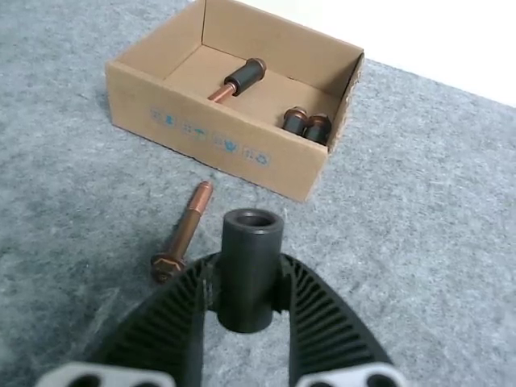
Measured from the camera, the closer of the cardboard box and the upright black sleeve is the upright black sleeve.
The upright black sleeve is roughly 2 centimetres across.
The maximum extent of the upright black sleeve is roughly 4 centimetres.
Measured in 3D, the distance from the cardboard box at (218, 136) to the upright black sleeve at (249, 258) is 14 centimetres.
